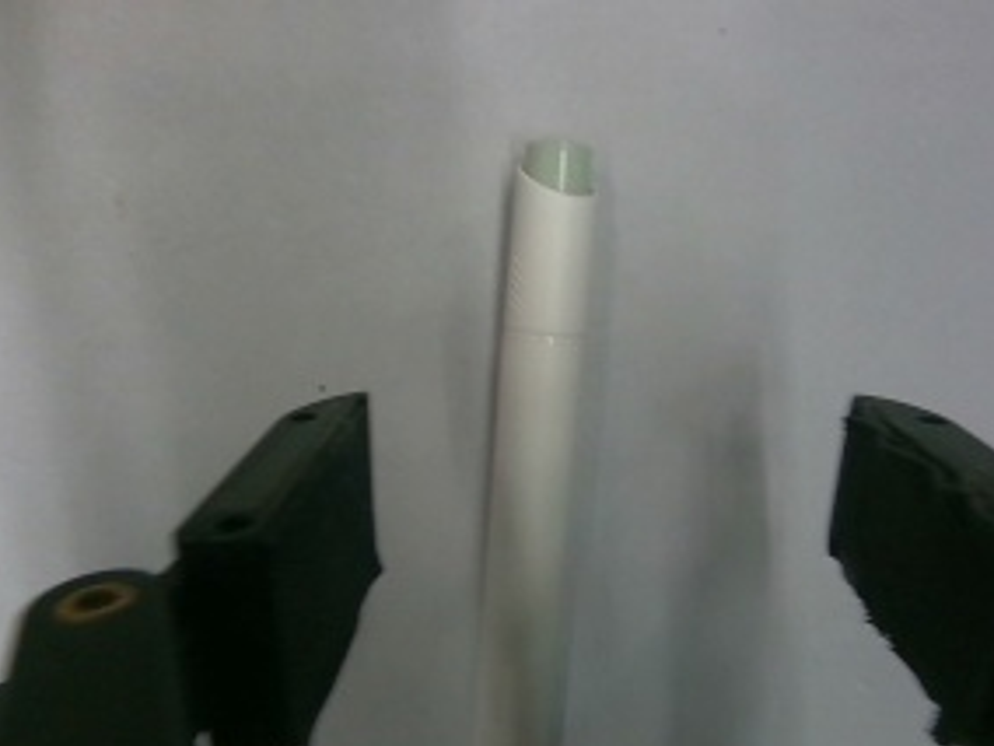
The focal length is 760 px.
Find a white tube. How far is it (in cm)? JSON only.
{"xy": [533, 471], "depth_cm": 12.5}
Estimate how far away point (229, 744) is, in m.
0.072
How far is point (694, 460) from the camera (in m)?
0.132
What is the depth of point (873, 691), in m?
0.138
